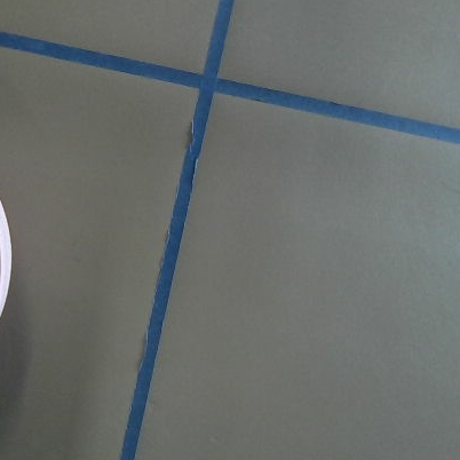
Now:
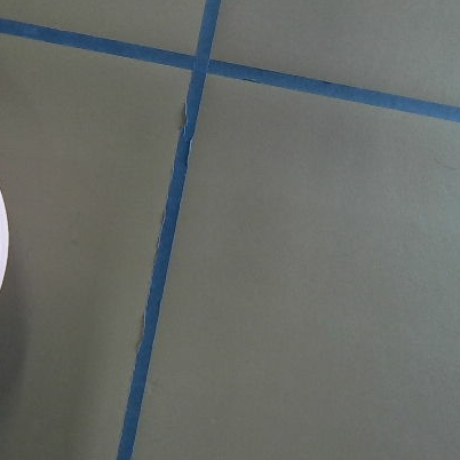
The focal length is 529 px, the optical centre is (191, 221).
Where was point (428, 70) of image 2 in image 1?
[437, 93]
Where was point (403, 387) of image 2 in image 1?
[405, 411]
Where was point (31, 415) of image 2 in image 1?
[31, 433]
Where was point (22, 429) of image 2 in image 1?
[21, 447]
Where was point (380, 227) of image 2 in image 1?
[386, 250]
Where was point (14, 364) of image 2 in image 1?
[14, 381]
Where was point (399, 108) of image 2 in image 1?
[408, 130]
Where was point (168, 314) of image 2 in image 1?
[171, 334]
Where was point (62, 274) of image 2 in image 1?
[64, 291]
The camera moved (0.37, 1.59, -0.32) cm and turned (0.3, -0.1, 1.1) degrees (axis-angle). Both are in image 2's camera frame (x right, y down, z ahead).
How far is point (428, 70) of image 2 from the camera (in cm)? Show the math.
In image 1: (437, 93)
Lens distortion: small
With the camera's turn undone = (437, 93) rotated by (-0.3, 0.1, -1.1) degrees = (435, 91)
Shift in y = 91 − 70 = 21 px
Pixels from centre = 91 − 221 = -130 px
Depth = (focal length × move down − pixels from centre × move ahead) ÷ shift = (529 × 1.59 − (-130) × (-0.32)) ÷ 21 = (841.11 − 41.6) ÷ 21 = 799.51 ÷ 21 = 38.1 cm
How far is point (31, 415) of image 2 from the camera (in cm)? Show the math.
In image 1: (31, 433)
Lens distortion: small
With the camera's turn undone = (31, 433) rotated by (-0.3, 0.1, -1.1) degrees = (36, 439)
Shift in y = 439 − 415 = 24 px
Pixels from centre = 439 − 221 = 218 px
Depth = (focal length × move down − pixels from centre × move ahead) ÷ shift = (529 × 1.59 − 218 × (-0.32)) ÷ 24 = (841.11 − (-69.76)) ÷ 24 = 910.87 ÷ 24 = 38.0 cm
